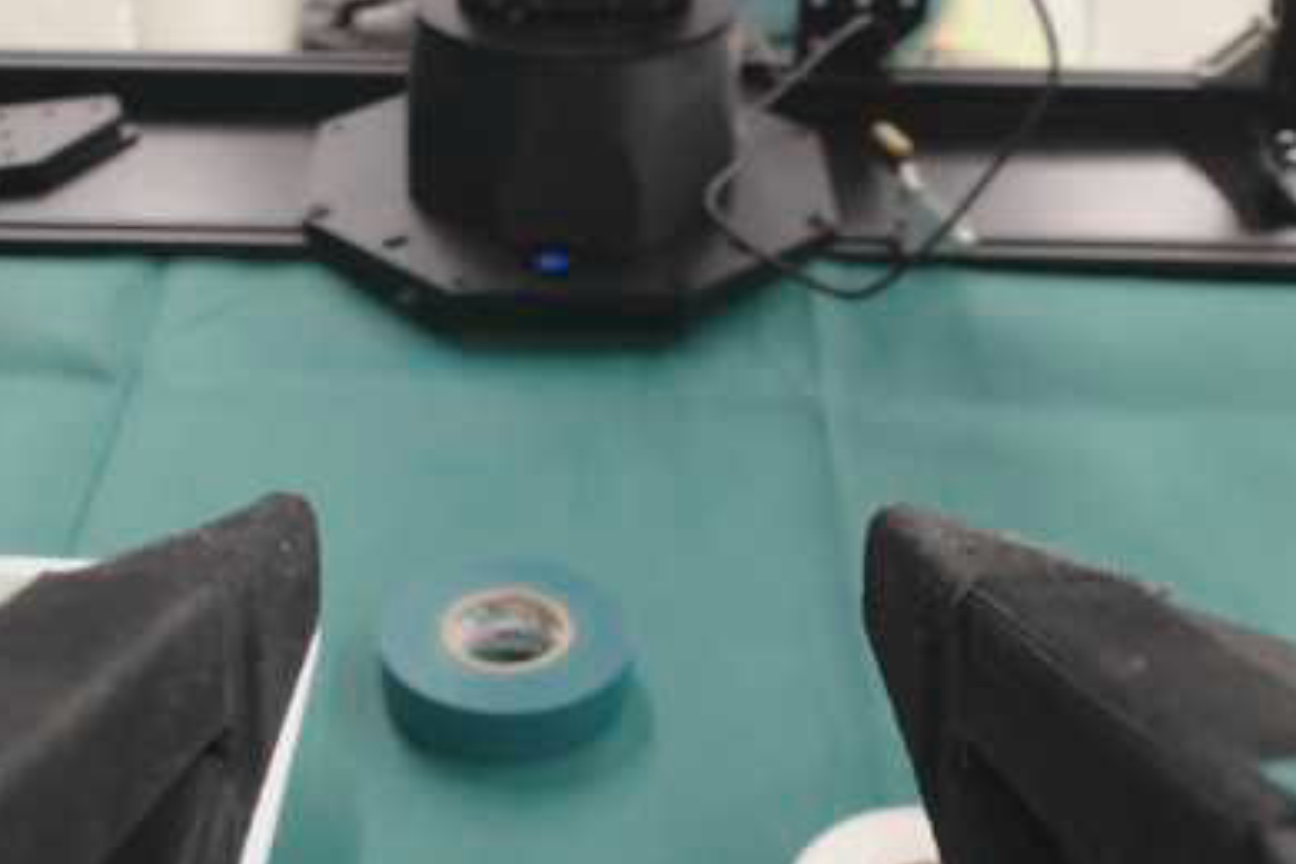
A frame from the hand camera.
<question>Teleop here, how wide is the blue roll seen at (506,649) so I can set the jaws? A rough figure will do. Tell me briefly.</question>
<answer>Something like 7 centimetres.</answer>
<question>Where along the depth axis is the blue roll seen at (506,649), counting from the camera? A rough figure will do. Tell me briefly.</question>
<answer>That's 60 centimetres.</answer>
